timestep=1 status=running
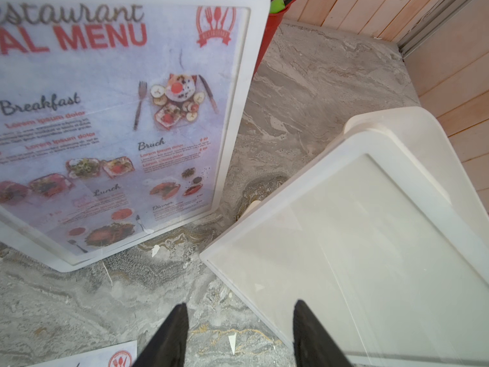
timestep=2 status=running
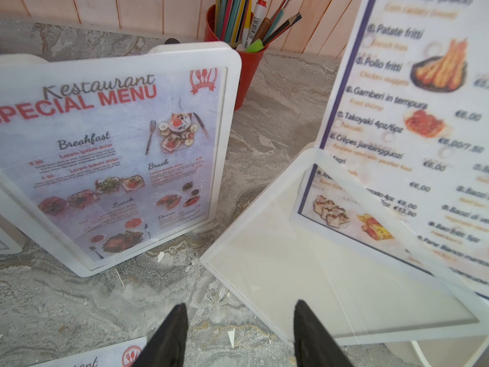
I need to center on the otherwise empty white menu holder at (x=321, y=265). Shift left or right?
right
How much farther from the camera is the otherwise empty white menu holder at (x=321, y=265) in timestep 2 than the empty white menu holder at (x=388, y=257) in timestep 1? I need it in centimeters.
6.4 centimetres
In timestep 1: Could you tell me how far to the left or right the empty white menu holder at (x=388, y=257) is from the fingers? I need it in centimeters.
right 8.0 centimetres
